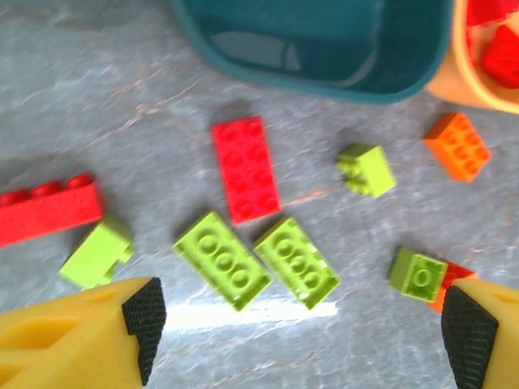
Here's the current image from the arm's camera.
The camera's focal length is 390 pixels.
[request] If a card slides sideways across the lens and the red brick @ (246, 167) is still visible after the small lime brick @ (417, 272) is hidden, which side did the card come from, right or left?
[reply] right
[request] Does moving the small lime brick @ (417, 272) leftward, as the camera sees it, eat into the gap between it and the red brick @ (246, 167)?
[reply] yes
[request] If you read the image row by row starting at the top edge, which of the small lime brick @ (417, 272) or the red brick @ (246, 167) comes up first?
[reply] the red brick
